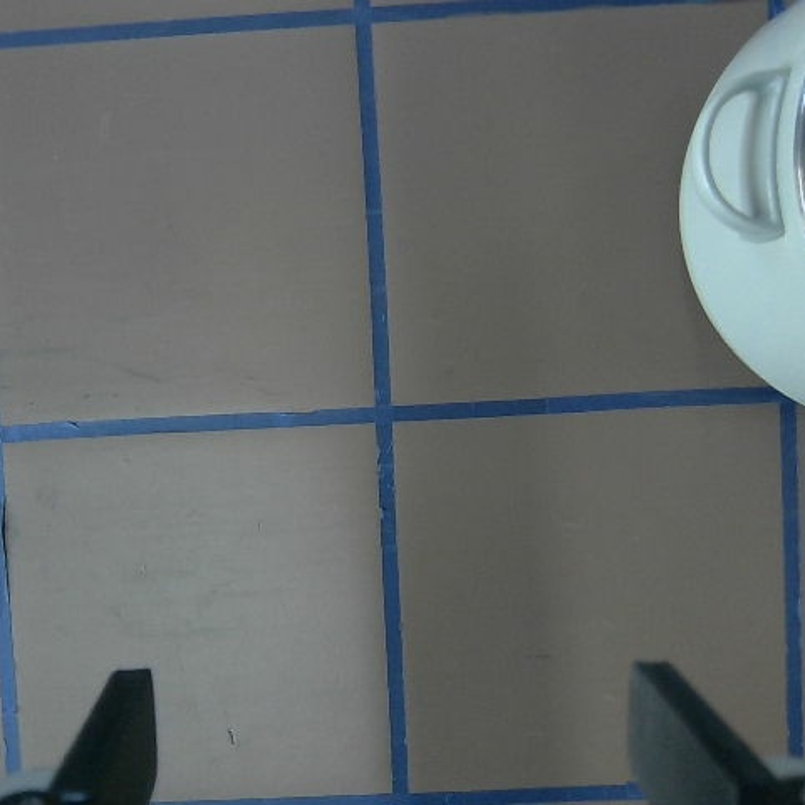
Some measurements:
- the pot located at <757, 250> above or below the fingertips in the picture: Above
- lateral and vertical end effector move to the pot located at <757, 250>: Right: 189 millimetres / up: 108 millimetres
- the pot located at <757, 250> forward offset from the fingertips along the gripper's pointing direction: 211 millimetres
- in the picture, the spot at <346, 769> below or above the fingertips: Below
